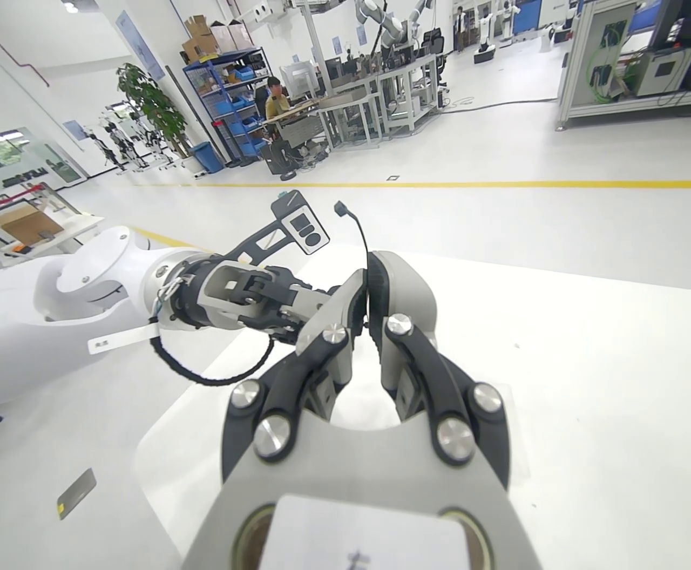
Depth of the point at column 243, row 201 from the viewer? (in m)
3.25 m
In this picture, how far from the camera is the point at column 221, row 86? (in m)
3.92 m
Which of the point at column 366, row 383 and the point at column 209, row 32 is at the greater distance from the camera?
the point at column 209, row 32
